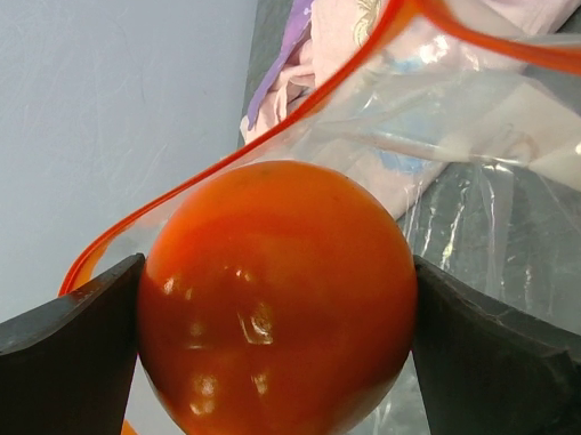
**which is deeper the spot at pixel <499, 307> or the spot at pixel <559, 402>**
The spot at pixel <499, 307>.

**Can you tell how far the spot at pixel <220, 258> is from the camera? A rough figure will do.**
About 10 cm.

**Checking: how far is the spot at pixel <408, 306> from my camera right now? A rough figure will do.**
About 11 cm.

